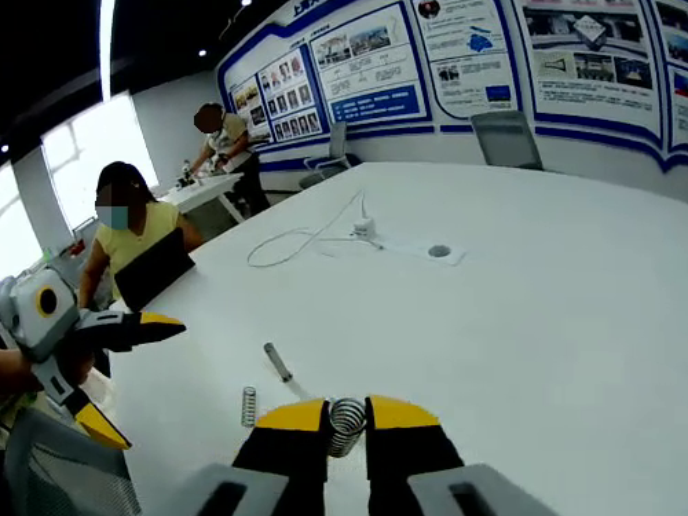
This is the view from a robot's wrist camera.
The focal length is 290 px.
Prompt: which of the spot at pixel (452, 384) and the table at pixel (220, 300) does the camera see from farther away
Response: the table at pixel (220, 300)

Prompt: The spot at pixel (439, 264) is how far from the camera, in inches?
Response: 18.1 inches

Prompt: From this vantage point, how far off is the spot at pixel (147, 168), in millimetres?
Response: 3722 millimetres

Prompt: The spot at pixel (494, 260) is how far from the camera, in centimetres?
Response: 43.0 centimetres

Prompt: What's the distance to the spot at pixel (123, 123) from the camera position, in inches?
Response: 126.5 inches

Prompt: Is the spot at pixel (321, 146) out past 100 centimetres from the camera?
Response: yes

